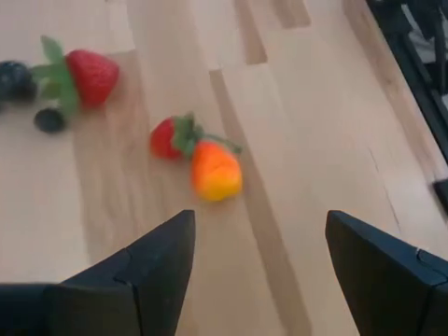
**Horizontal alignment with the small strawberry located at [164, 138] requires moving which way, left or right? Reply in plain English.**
To reach the small strawberry located at [164, 138], the hand has to go left.

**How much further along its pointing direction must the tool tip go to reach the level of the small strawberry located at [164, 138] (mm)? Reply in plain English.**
The forward distance from the fingertips along the approach axis to the small strawberry located at [164, 138] is 72 millimeters.

